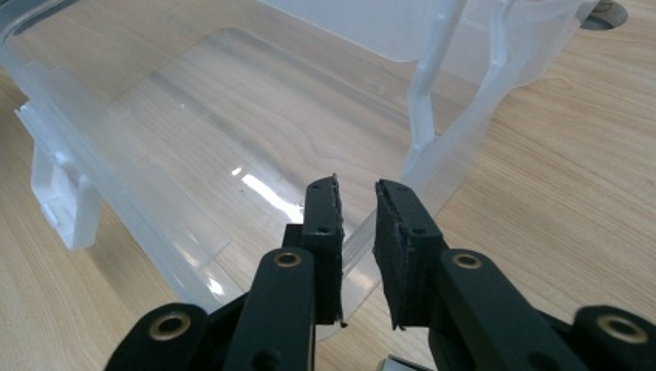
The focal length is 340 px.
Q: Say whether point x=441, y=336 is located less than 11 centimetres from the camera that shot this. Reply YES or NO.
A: YES
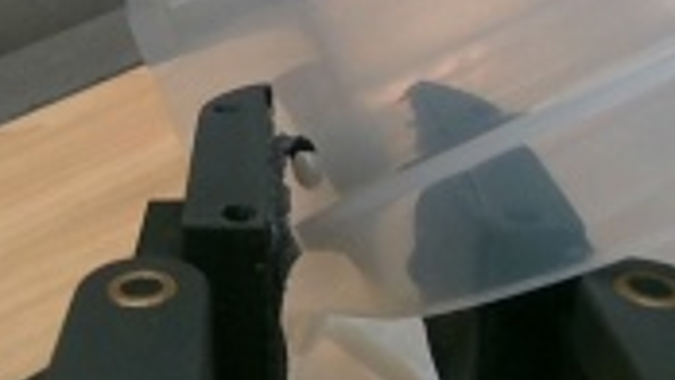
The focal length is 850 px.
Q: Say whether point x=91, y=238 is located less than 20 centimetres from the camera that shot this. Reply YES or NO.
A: NO
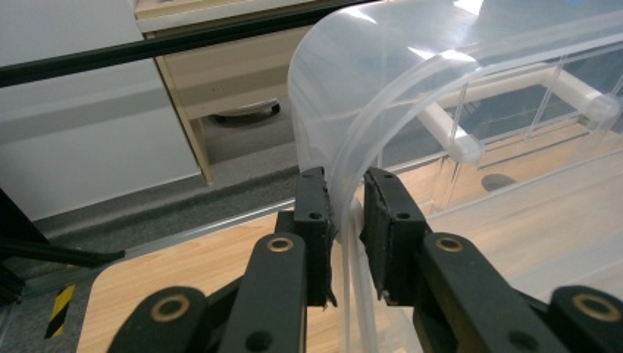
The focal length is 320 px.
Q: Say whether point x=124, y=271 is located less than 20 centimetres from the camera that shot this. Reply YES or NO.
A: NO
